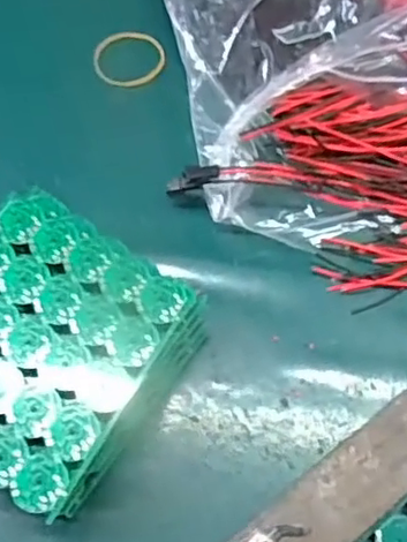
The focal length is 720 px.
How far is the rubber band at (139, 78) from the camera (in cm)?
41.3
